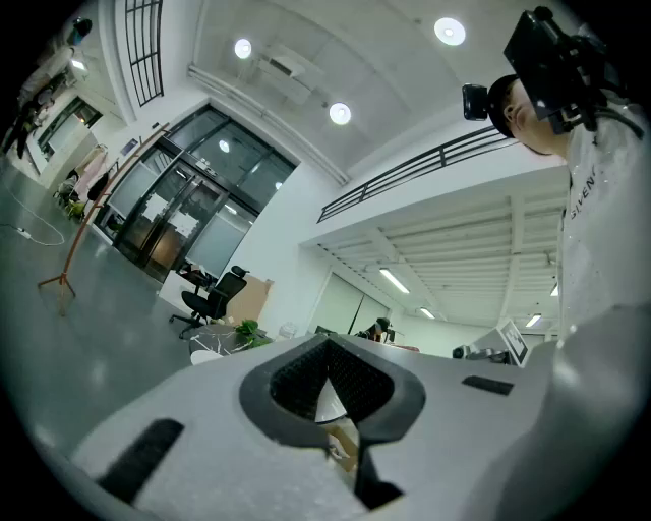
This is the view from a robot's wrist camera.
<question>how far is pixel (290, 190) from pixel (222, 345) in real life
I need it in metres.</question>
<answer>3.816 metres</answer>
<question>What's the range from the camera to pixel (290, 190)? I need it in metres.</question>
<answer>3.679 metres</answer>
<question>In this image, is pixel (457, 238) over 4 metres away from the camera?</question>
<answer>no</answer>
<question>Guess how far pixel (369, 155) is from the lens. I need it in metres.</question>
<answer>3.447 metres</answer>
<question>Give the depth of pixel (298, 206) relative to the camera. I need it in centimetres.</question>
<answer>377.5 centimetres</answer>
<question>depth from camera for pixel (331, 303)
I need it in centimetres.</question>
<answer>423.8 centimetres</answer>
